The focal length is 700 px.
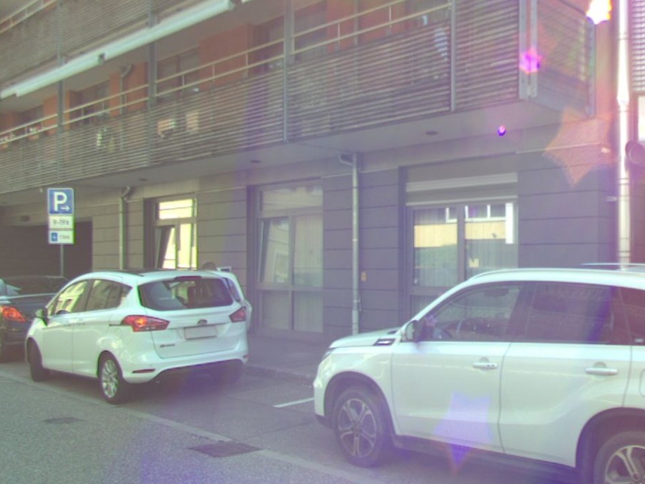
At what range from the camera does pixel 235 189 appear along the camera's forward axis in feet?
49.0

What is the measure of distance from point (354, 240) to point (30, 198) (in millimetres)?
11636

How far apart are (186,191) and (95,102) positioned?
7374mm

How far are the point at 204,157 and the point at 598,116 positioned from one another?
6.89m

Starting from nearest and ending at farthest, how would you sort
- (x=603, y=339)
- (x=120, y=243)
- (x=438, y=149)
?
(x=603, y=339) < (x=438, y=149) < (x=120, y=243)

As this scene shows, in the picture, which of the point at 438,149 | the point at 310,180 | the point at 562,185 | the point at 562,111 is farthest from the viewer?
the point at 310,180

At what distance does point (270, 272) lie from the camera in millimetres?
14912

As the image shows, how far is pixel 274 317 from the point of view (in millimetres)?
14748

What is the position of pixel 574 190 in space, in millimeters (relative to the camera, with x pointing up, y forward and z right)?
(666, 8915, 3322)

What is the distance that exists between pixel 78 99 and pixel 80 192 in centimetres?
459

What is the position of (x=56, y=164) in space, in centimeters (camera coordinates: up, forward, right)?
(217, 2192, -749)

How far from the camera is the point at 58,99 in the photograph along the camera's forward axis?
2188 cm

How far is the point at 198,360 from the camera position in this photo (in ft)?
29.1

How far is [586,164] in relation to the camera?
8810 mm

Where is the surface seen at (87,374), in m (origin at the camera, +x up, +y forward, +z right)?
(-1.61, 9.40, -2.87)

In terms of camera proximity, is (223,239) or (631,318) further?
(223,239)

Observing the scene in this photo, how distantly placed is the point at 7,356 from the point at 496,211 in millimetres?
8439

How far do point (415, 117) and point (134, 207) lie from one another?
422 inches

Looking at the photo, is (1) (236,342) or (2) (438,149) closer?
(1) (236,342)

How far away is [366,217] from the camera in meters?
11.9

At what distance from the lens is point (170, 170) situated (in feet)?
47.1

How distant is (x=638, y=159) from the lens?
8405 mm

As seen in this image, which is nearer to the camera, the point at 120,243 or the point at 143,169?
the point at 143,169
